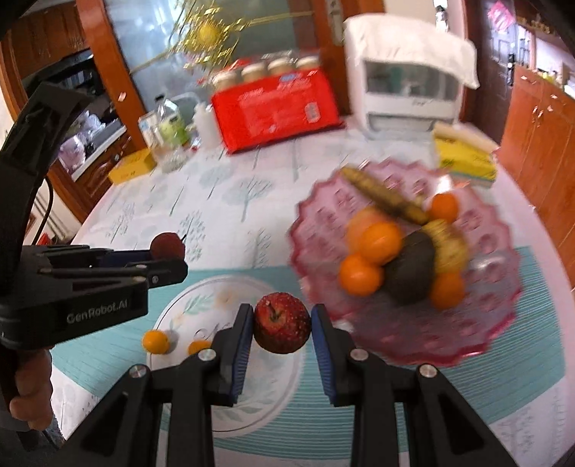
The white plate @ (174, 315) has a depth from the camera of 0.271 metres.
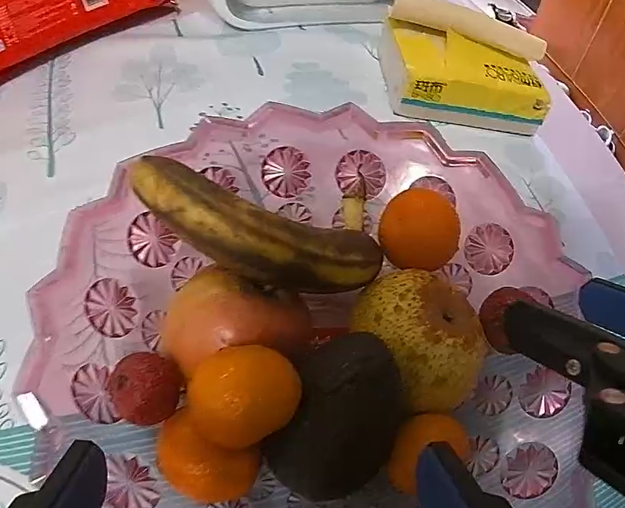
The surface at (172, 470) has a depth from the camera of 0.163 metres.
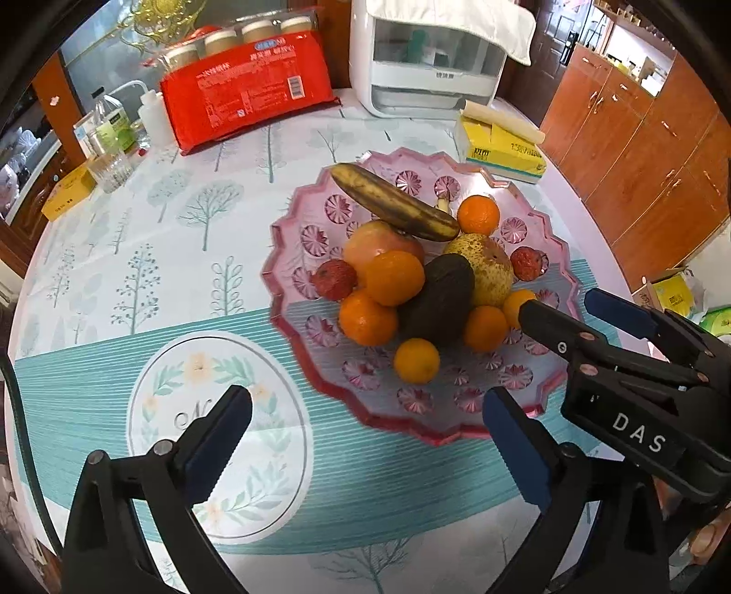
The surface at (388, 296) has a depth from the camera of 0.183 metres.
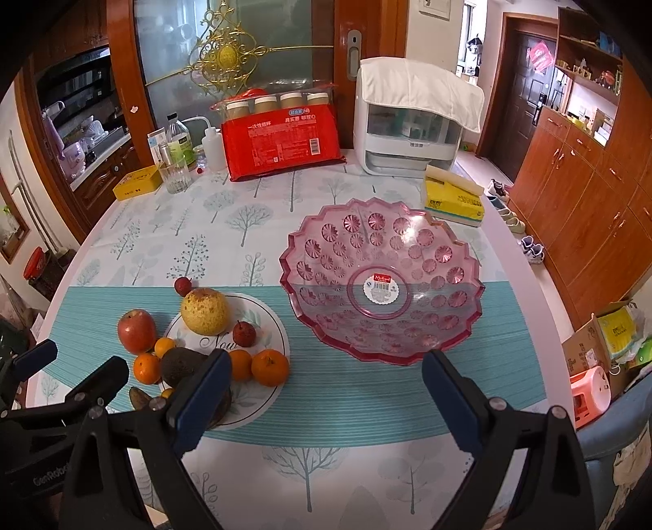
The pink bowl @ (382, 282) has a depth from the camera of 0.372 metres.
